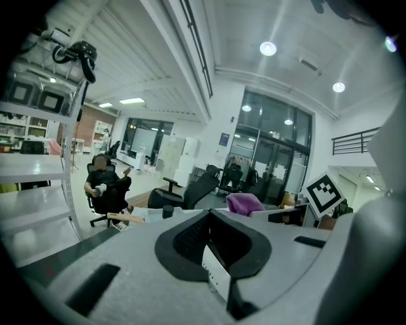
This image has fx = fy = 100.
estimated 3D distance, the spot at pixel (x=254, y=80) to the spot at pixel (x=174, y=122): 3.71 meters.
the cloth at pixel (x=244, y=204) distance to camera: 0.21 meters.
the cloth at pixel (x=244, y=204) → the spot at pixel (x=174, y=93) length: 3.06 meters.
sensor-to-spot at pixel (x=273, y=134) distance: 3.27 meters.
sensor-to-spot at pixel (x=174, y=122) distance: 3.64 meters.
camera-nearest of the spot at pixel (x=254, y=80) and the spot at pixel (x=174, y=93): The spot at pixel (x=174, y=93).
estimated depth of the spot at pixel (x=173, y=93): 2.24 meters.
